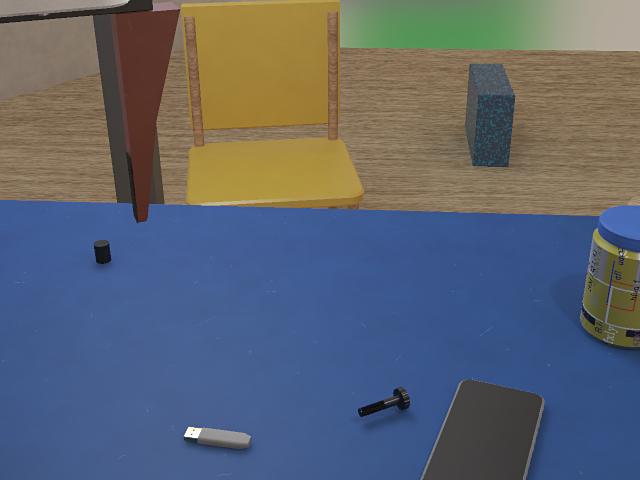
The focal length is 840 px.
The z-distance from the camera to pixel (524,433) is 679 mm.
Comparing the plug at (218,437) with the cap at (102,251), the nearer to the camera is the plug.
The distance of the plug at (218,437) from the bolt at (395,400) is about 151 mm.
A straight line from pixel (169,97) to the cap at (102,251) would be 3453 mm long.
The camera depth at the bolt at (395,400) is 712 mm.
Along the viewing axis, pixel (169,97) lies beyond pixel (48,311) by 3415 mm.
